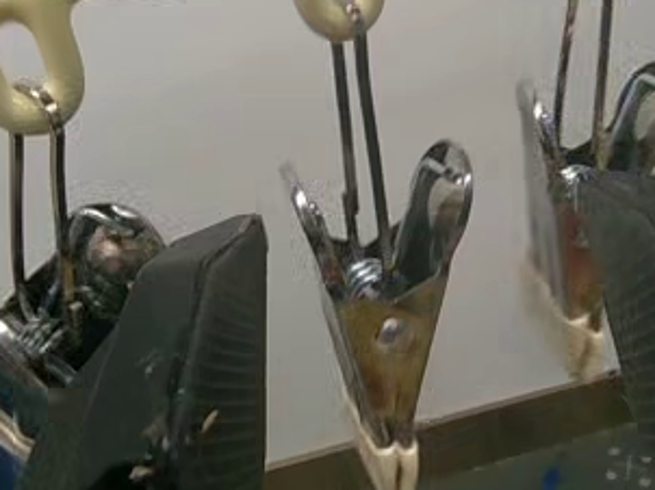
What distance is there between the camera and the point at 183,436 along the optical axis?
0.070 meters

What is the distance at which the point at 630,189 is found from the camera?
0.092 meters

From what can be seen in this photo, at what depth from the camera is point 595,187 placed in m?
0.098

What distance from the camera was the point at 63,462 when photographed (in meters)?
0.069

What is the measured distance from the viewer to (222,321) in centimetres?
8.5

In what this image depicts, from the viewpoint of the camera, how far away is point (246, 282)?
0.096m
